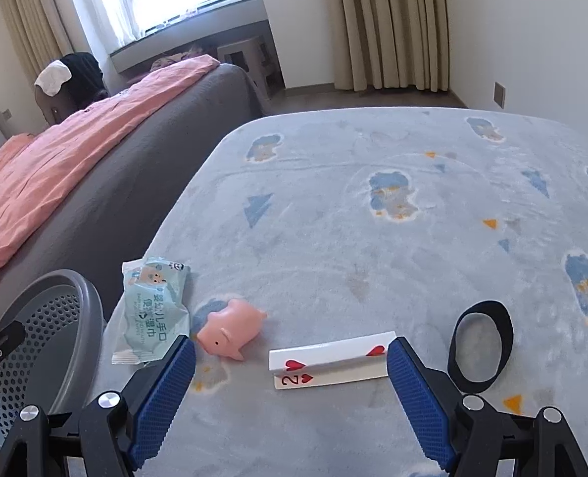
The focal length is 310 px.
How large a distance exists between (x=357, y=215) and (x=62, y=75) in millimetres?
2034

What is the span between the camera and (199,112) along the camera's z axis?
0.778 m

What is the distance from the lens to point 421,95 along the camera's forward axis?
1.574 metres

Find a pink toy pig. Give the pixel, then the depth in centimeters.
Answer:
(231,328), 19.6 centimeters

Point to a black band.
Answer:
(482, 345)

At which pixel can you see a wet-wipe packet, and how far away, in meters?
(153,313), 0.221 meters

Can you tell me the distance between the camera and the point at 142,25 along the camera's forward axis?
2.080 m

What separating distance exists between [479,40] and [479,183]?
1.216m

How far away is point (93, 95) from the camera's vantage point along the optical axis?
1.503 metres

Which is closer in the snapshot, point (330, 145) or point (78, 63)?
point (330, 145)

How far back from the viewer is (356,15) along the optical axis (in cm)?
134.7

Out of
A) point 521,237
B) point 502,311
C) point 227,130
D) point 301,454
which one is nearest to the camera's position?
point 301,454

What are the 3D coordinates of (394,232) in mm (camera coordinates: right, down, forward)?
(92, -7, 269)

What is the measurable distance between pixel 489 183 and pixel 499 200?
1.27 inches

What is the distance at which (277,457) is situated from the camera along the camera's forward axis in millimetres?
153

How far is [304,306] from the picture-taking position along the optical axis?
0.233 m

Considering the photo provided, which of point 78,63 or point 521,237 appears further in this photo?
point 78,63

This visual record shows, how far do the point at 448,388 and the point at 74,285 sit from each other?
36.3cm

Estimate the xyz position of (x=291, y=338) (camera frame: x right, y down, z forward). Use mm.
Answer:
(-2, 73, 215)

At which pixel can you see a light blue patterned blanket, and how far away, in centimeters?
[391, 226], 27.5 centimeters

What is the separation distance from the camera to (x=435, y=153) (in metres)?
0.350
